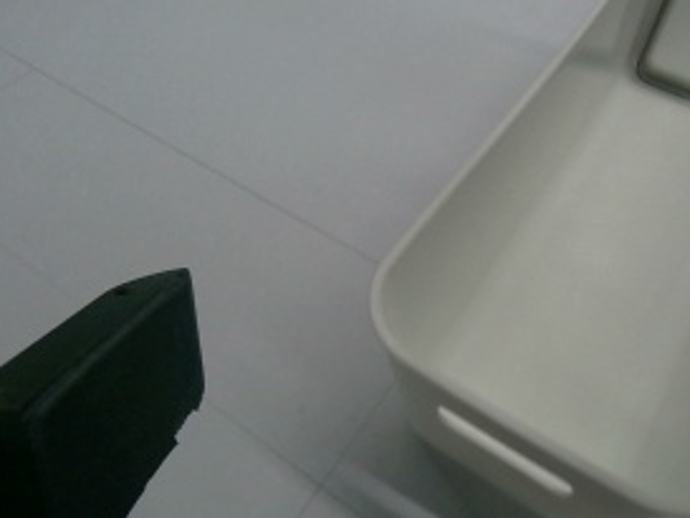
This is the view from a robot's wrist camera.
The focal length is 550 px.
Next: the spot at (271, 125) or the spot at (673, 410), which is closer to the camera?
The spot at (673, 410)
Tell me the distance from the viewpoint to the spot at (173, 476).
221 millimeters
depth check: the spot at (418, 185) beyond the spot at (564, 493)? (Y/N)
Y
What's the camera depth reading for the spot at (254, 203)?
289 millimeters
